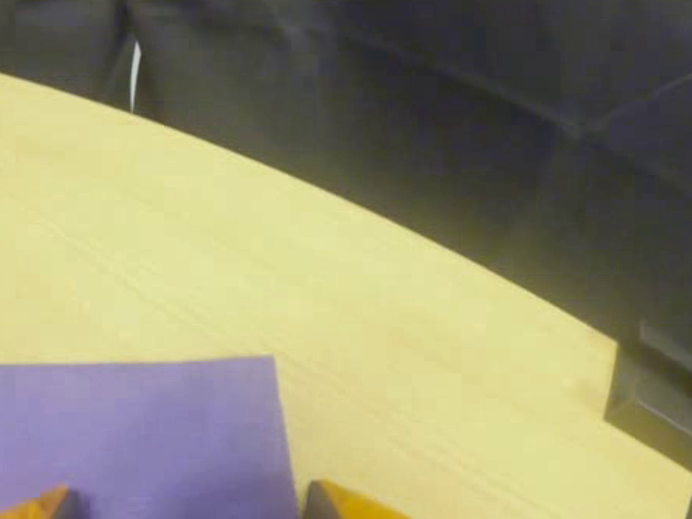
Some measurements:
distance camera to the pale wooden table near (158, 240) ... 8 inches.
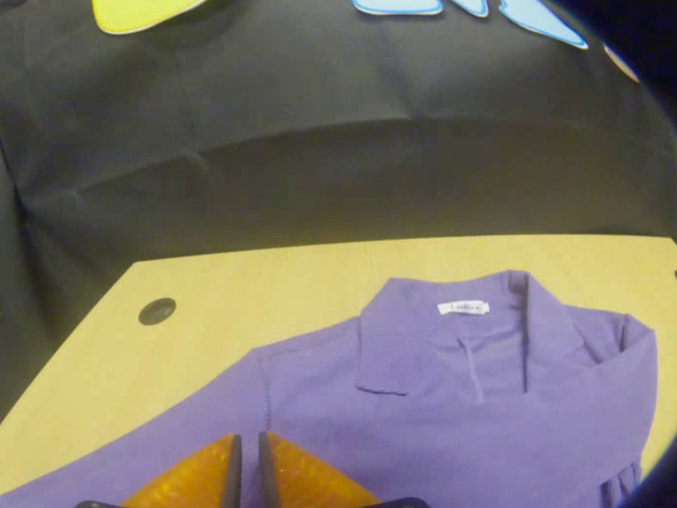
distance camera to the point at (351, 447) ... 7 inches.
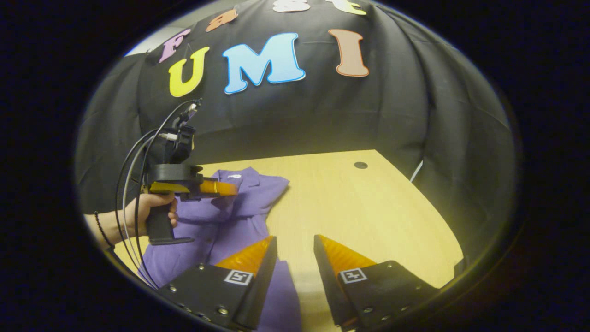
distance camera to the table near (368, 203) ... 14 inches.
